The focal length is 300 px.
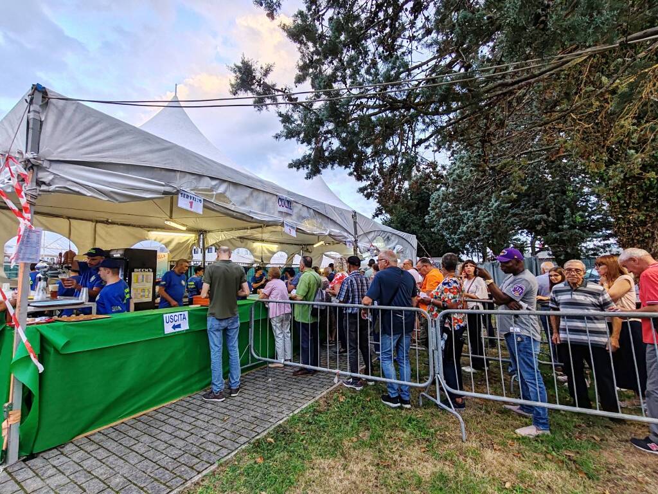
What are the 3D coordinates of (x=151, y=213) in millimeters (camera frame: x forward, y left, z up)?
(6867, 4019, 748)

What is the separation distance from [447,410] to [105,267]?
15.5ft

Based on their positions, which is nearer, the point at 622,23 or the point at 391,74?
the point at 622,23

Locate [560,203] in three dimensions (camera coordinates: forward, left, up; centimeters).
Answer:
(1634, -1243, 233)

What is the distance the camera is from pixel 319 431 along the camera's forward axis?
3451mm

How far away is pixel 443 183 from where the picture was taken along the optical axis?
13.1m

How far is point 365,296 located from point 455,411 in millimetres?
1713

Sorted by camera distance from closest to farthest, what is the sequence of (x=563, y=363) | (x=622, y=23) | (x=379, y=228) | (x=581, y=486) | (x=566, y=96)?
(x=581, y=486) → (x=622, y=23) → (x=563, y=363) → (x=566, y=96) → (x=379, y=228)

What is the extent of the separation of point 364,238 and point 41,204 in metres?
6.87

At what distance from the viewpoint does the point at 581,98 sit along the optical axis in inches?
207

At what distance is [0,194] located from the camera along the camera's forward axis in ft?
9.46

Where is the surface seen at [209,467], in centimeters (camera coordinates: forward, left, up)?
(277, 109, -201)

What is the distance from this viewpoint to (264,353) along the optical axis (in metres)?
5.72

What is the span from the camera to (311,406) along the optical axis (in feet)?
13.3

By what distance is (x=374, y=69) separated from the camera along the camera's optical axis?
18.1 feet

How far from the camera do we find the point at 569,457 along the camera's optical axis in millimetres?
3021

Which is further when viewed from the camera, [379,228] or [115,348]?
[379,228]

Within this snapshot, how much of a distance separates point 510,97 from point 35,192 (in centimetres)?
727

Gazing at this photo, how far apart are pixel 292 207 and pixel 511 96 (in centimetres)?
469

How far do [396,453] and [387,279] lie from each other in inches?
78.3

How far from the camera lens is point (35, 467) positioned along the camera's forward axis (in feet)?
8.96

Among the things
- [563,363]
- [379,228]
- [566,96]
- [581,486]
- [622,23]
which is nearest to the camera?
[581,486]

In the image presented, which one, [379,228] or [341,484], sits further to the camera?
[379,228]
